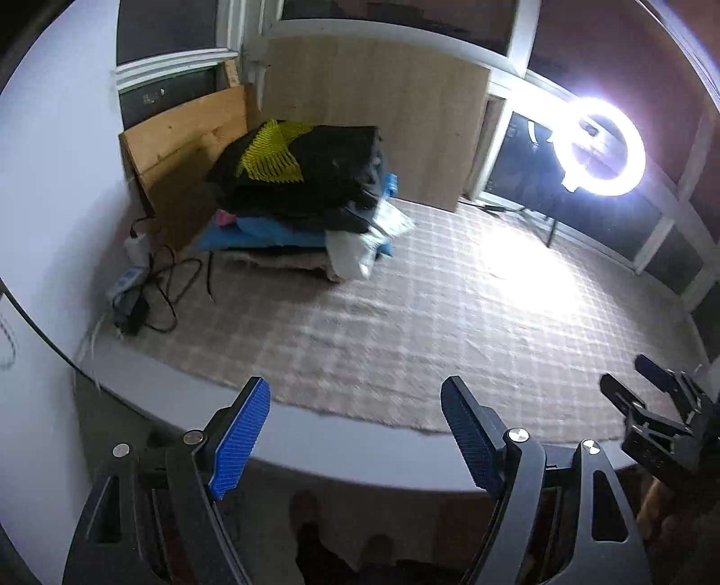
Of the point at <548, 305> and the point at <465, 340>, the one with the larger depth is the point at <548, 305>.
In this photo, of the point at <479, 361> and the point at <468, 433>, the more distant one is the point at <479, 361>.
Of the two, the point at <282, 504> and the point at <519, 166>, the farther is the point at <282, 504>.
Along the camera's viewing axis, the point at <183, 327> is 14 in out.
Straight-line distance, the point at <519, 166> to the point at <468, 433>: 33 in.
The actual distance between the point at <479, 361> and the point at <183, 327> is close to 17 in.
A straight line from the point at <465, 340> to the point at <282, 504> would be 36 in long.
